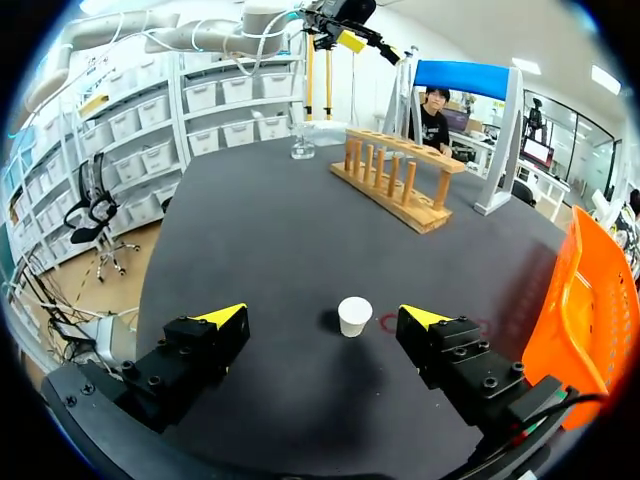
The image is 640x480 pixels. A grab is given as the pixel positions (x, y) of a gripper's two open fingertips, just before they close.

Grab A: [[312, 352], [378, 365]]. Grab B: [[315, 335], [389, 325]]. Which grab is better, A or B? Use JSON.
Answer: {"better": "B", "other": "misses"}

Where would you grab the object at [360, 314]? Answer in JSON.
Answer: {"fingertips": [[322, 319], [382, 329]]}

